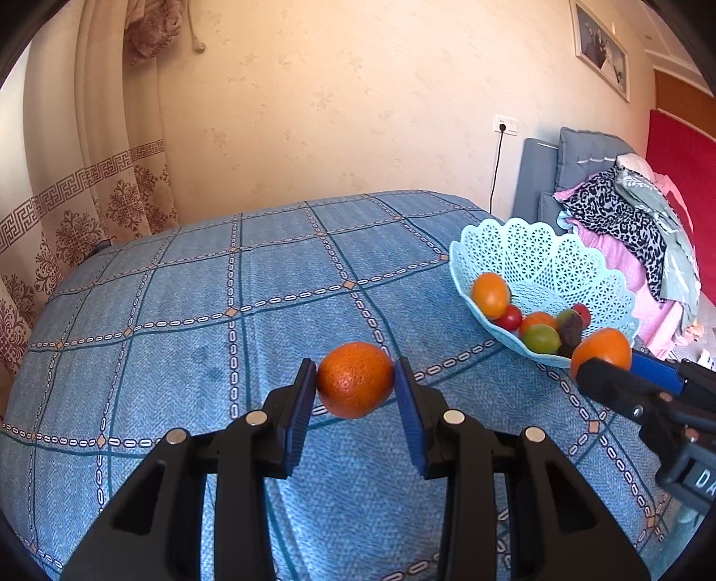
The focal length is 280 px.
Relative to the camera, is pixel (303,267) farther off than pixel (405,362)?
(1) No (2) Yes
Answer: 2
Can you tell how much farther the camera is from pixel (359,251) than from pixel (260,322)?
(1) 0.05 metres (2) 0.09 metres
Answer: 2
How much distance separates the camera from pixel (249,423)?
(1) 0.12 metres (2) 0.07 metres
Answer: 2
